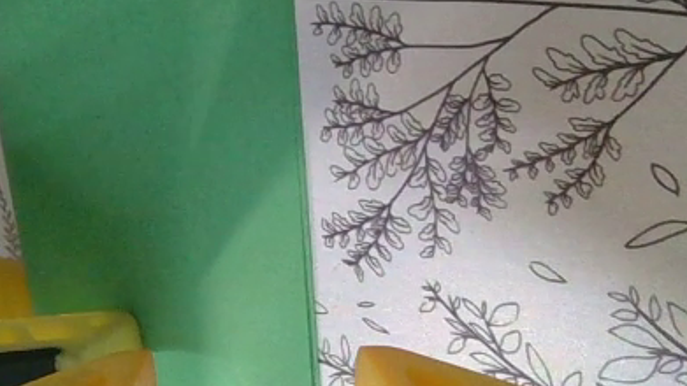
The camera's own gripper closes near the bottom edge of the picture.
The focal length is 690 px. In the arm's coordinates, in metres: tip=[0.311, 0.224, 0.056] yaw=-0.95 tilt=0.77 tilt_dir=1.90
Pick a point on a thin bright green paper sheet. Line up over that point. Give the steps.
Thin bright green paper sheet: pixel (139, 25)
Spot straight below the gripper: (419, 273)
Gap right in the picture: about -0.070 m
Gap up in the picture: about 0.041 m
Picture right, in the arm's axes = (cos(yaw), sin(yaw)) = (cos(-0.95), sin(-0.95)) = (0.582, -0.813)
Picture up, in the arm's axes = (-sin(yaw), cos(yaw)) = (0.813, 0.582)
Move = gap right * picture right + gap up * picture up = -0.070 * (0.582, -0.813) + 0.041 * (0.813, 0.582) = (-0.007, 0.081) m
New position = tip + move = (0.311, 0.224) + (-0.007, 0.081) = (0.304, 0.305) m
Length of the move = sqrt((-0.007)^2 + 0.081^2) = 0.081 m
Lined up before the move (within 0.02 m)? 0.081 >= 0.02, so no
